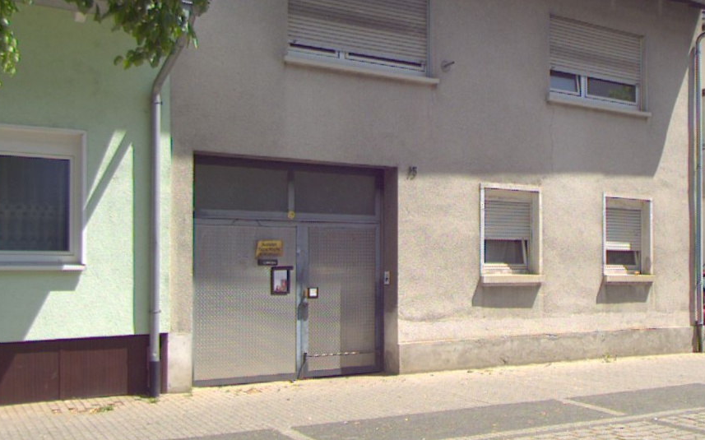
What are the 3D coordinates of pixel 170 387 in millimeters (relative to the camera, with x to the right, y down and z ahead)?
(-2075, 1852, 9371)

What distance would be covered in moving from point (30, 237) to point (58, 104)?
4.60 feet

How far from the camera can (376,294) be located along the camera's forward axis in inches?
447

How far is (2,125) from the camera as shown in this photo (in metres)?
8.80

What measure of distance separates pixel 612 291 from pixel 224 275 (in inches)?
262

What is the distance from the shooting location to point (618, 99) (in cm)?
1366

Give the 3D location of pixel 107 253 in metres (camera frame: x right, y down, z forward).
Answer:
(-2.69, 0.36, 9.12)

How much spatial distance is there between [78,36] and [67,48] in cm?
20

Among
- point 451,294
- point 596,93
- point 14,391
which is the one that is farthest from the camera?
point 596,93

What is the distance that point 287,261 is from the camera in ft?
35.1

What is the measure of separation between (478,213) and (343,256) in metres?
2.25

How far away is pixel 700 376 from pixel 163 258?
7021 mm

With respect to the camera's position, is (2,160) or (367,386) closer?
(2,160)

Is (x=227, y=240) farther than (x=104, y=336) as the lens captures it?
Yes

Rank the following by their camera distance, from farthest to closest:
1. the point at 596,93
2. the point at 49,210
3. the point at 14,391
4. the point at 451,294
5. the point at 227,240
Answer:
the point at 596,93
the point at 451,294
the point at 227,240
the point at 49,210
the point at 14,391

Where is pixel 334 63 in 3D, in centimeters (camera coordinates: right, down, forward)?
(-22, -196, 1070)

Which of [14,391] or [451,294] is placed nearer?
[14,391]

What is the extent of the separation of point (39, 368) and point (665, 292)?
33.5 ft

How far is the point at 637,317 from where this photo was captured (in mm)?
13553

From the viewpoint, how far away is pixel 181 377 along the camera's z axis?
951cm

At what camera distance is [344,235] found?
1109 cm

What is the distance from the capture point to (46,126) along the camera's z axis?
29.4ft

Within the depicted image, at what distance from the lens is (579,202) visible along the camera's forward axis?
12909 mm
